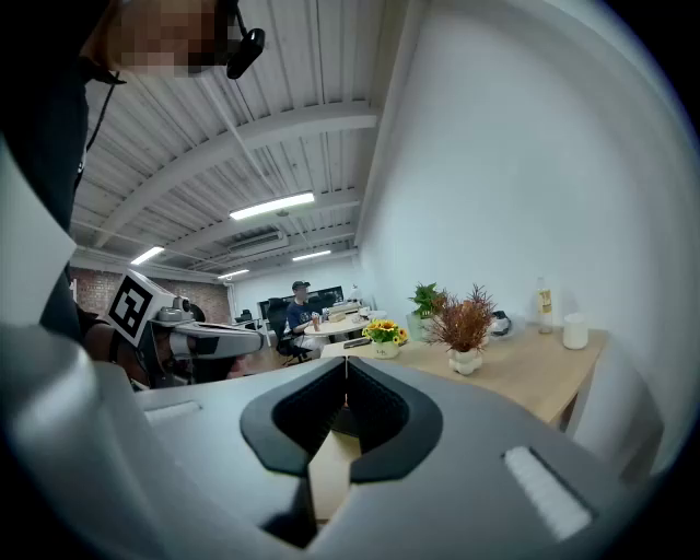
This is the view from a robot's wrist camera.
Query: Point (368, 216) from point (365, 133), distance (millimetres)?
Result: 1584 mm
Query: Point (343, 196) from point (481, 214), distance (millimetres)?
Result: 2764 mm
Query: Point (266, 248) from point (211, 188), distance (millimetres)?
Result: 2229 mm
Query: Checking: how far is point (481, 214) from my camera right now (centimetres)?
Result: 72.8 cm
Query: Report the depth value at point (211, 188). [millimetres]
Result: 1999 mm
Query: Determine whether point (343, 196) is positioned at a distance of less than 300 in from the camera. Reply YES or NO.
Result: YES
